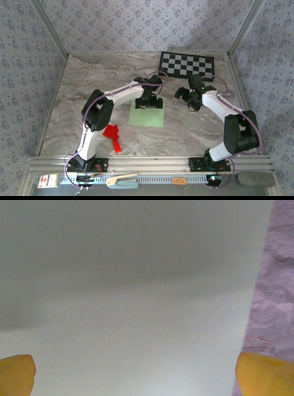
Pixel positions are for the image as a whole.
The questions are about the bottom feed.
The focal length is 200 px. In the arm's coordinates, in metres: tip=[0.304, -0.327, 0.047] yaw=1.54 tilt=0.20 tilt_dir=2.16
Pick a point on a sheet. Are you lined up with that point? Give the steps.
Sheet: at (119, 279)
Where the gripper would land: (126, 332)
Offset right in the image ~ -0.003 m
Offset up in the image ~ 0.034 m
Image right, in the arm's axes = (cos(yaw), sin(yaw)) = (cos(1.54), sin(1.54)) = (0.031, 1.000)
Image up, in the arm's axes = (-sin(yaw), cos(yaw)) = (-1.000, 0.031)
Move = offset right * image right + offset up * image up = -0.003 * (0.031, 1.000) + 0.034 * (-1.000, 0.031) = (-0.034, -0.002) m
New position = tip + move = (0.304, -0.327) + (-0.034, -0.002) = (0.270, -0.329) m
Distance to move = sqrt((-0.034)**2 + (-0.002)**2) = 0.034 m
Lined up (within 0.02 m)? 0.034 >= 0.02, so no
